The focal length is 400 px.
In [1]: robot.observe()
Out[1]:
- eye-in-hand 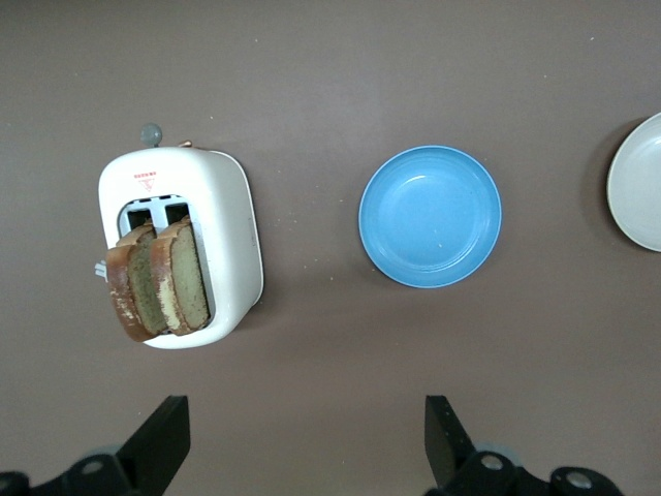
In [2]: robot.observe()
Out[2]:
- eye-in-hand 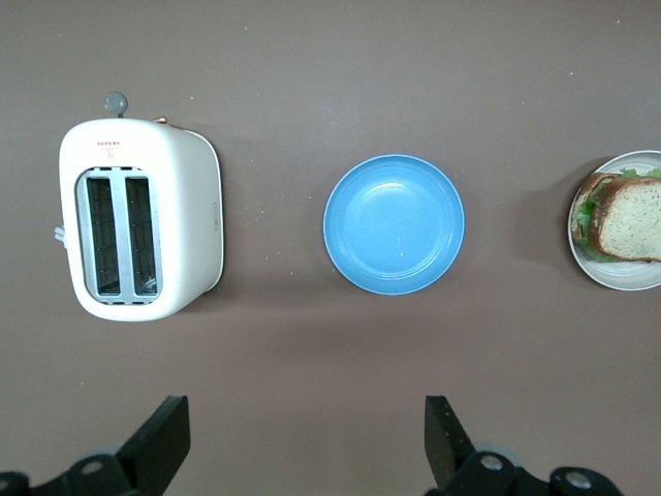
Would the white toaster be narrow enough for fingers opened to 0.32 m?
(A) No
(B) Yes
(B)

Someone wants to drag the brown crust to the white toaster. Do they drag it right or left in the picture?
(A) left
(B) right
(A)

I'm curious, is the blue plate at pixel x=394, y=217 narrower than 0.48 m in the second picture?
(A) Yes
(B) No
(A)

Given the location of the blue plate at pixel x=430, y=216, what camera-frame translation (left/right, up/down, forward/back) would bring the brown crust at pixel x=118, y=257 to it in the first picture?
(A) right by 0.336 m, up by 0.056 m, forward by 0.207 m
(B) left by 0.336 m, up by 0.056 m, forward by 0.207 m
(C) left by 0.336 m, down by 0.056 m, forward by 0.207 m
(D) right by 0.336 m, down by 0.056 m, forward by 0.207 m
(A)

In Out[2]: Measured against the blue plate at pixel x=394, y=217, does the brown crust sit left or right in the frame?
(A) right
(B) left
(A)

